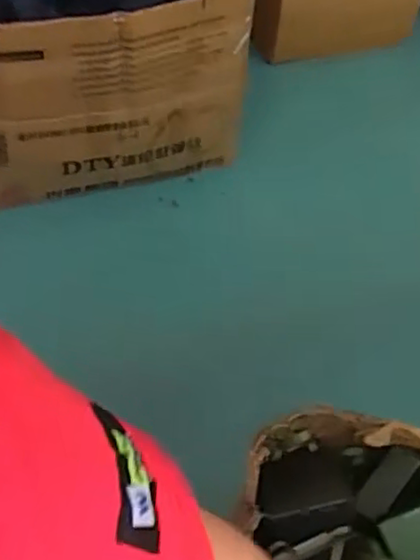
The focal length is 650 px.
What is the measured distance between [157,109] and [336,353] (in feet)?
3.03

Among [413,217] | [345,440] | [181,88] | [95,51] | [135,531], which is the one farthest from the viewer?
[413,217]

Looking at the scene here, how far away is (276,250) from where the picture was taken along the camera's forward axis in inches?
71.43

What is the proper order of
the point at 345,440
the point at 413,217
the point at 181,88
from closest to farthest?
the point at 345,440 < the point at 181,88 < the point at 413,217

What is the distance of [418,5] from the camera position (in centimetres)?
191.9

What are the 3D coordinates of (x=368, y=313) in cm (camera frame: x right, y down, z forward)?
(44.4, 9.2, 184.7)

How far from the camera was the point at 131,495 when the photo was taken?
0.26 m

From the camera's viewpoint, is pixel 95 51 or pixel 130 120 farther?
pixel 130 120

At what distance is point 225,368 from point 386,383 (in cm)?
44.4

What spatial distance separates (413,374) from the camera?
1843mm

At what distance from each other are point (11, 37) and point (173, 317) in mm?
971

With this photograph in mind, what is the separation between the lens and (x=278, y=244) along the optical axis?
1.81 metres

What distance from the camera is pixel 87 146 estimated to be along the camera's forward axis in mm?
1293

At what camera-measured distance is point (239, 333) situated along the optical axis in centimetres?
190.9

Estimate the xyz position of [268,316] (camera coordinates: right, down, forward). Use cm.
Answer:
(16.6, 10.3, 185.3)

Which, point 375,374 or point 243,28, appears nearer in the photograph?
point 243,28

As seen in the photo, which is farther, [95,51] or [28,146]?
[28,146]

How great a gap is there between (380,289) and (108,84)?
100.7 cm

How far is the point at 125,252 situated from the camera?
1771 millimetres

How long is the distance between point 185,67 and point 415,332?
1.02 meters

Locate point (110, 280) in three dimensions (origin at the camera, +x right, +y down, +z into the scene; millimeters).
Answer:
(-281, -1, 1825)

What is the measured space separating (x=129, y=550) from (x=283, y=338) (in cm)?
163.7

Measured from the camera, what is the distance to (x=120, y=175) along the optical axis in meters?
1.44
